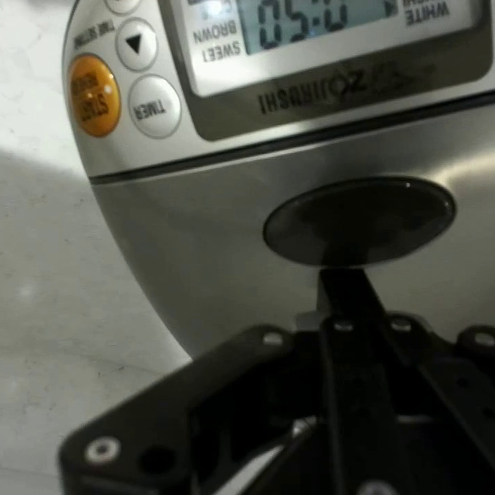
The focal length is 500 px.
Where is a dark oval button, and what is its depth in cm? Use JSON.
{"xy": [359, 222], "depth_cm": 15.6}
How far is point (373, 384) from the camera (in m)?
0.10
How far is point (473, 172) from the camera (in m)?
0.14
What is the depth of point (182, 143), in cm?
15.4
